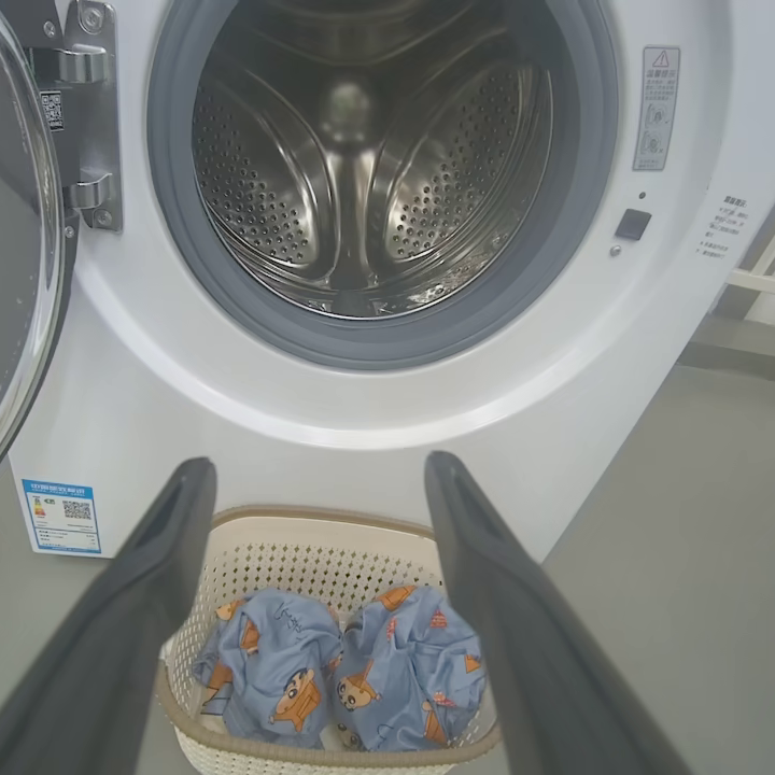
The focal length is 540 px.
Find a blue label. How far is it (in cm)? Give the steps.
Location: (59, 517)
Opposite edges: (29, 522), (95, 513)
Span in the image = √((95 − 29)² + (522 − 513)²) = 67 px
Actual span ≈ 7.0 cm
Distance from the camera = focal length × actual span / span in the image = 540 × 7.0 / 67 = 56.4 cm
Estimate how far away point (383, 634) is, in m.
0.477
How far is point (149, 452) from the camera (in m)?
0.490
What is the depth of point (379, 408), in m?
0.498
